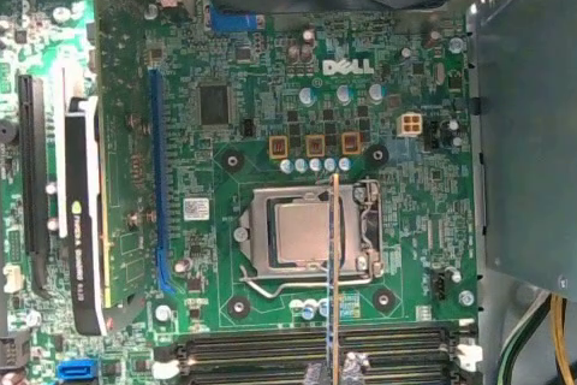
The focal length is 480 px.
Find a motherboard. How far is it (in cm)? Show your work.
Position in the image: (178, 141)
Edge pixels: (1, 197), (473, 187)
Apparent size = √((473 − 1)² + (197 − 187)²) = 472 px
Actual size ≈ 24.5 cm
Distance from the camera = focal length × actual size / apparent size = 480 × 24.5 / 472 = 24.9 cm
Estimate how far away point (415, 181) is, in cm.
24.9
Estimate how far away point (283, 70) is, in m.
0.247
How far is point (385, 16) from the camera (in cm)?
24.9
